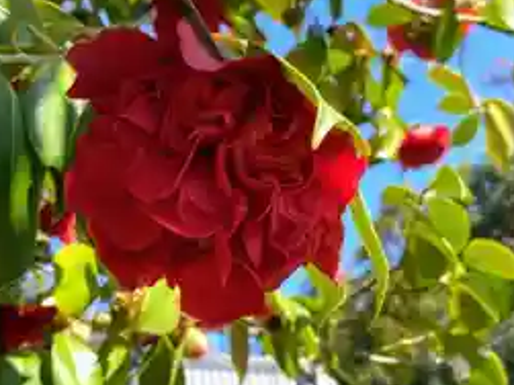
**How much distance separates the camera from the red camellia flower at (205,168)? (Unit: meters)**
0.513 meters, roughly.

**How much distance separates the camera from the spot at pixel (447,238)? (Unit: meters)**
0.597 meters, roughly.

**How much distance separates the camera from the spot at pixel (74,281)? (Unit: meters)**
0.564 meters, roughly.

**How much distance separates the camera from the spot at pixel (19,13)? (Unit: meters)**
0.514 meters, roughly.

